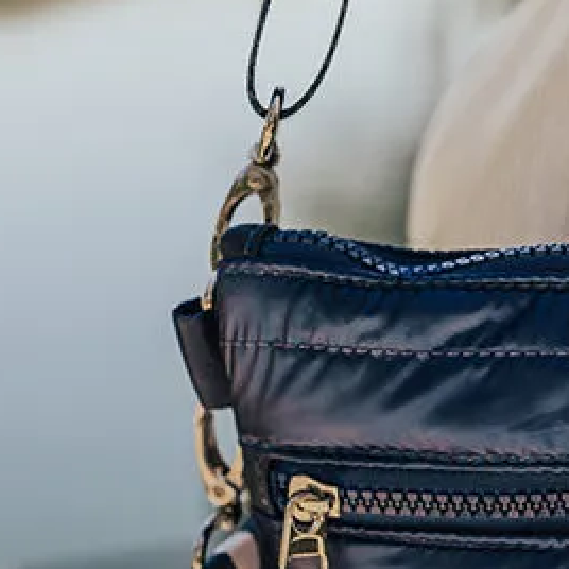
I want to know how far the point at (434, 461) is from the camera. Tell me briefly.
Somewhere near 62.7 centimeters.

how far away is the lobster clasp @ (255, 181) from the camera in this shot
Tell me briefly.
The lobster clasp @ (255, 181) sits about 64.2 centimeters away.

How far into the scene is the point at (480, 313), counting from the camera? Tell me briefly.
Depth: 61.5 centimeters.

